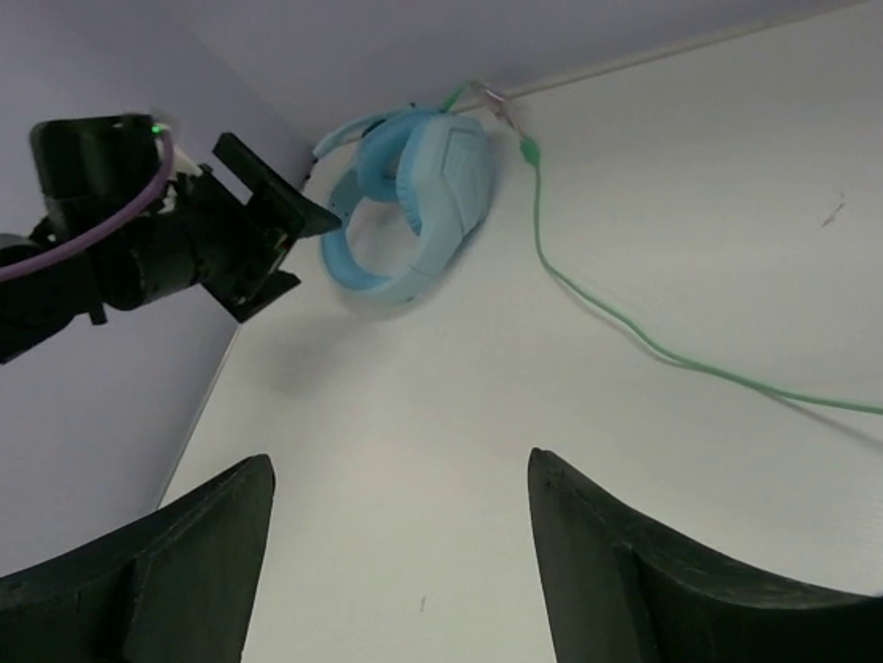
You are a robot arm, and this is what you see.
left or right for the headphones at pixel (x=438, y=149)
[A] right
[B] left
Answer:
[A] right
Along the approach vector, what's the offset from the TCP to the headphones?
[A] 1097 mm
[B] 255 mm
[C] 675 mm
[D] 415 mm
Answer:
[D] 415 mm
